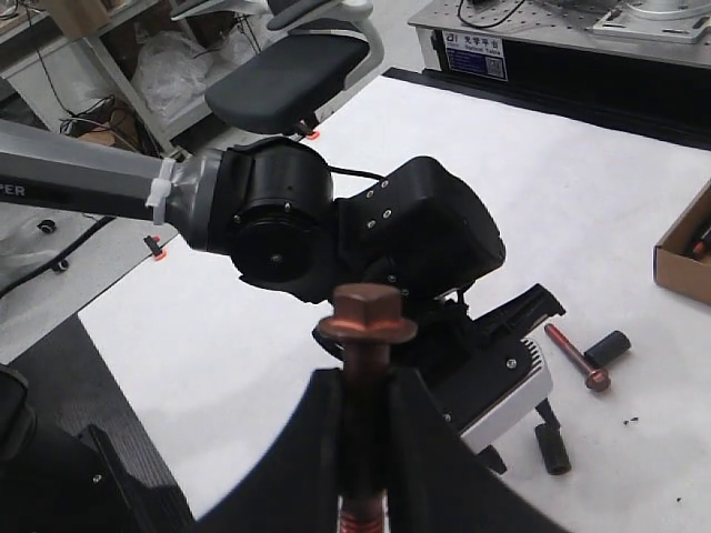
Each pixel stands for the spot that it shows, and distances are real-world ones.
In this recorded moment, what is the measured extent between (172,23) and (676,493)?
2602mm

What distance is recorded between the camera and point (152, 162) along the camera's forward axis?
0.304 meters

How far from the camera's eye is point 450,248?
269 millimetres

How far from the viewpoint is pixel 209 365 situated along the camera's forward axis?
0.599 metres

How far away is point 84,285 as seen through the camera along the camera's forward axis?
2.066 meters

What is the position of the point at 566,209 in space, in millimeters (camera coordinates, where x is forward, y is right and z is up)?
(580, 214, 34)

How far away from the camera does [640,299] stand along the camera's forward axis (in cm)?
48.3

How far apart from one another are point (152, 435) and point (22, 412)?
0.124 metres

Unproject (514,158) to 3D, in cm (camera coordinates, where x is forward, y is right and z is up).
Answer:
(65.9, 18.3, 10.0)

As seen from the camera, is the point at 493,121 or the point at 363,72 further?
the point at 363,72

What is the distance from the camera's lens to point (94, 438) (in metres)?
0.574

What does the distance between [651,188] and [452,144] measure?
0.807 ft

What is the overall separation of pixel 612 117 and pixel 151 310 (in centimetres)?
61.2

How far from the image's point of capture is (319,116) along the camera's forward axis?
163.4cm

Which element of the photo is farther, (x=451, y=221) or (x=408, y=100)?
(x=408, y=100)

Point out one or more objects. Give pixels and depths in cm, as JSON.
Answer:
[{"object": "loose sleeve", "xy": [552, 448], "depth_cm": 40.7}, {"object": "office chair", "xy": [294, 72], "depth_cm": 164.4}]

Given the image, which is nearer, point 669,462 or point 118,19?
point 669,462

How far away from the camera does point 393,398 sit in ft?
0.330
